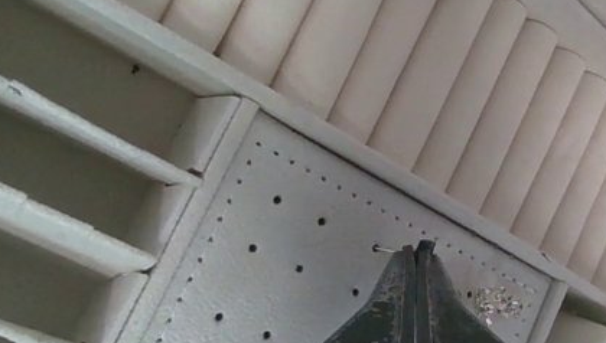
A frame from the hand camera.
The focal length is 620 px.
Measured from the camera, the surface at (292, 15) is 0.146 m away.
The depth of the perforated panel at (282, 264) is 0.143 m.
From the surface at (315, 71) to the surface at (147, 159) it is 0.044 m.
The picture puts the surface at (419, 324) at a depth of 0.096 m.
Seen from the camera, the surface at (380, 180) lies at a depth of 0.151 m.
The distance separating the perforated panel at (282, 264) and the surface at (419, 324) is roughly 0.052 m.
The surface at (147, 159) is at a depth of 0.127 m.
